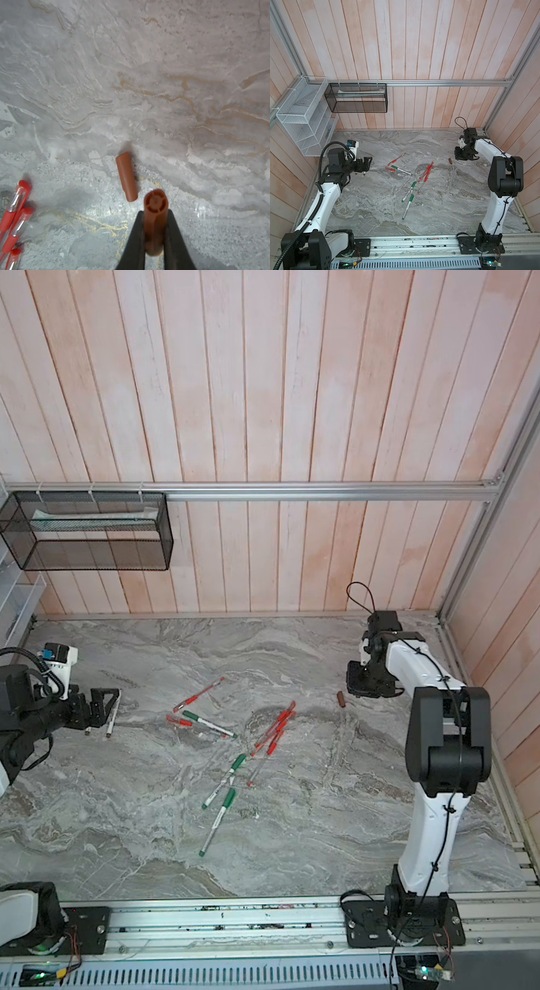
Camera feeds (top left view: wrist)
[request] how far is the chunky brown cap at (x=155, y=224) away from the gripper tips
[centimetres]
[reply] 2.4 cm
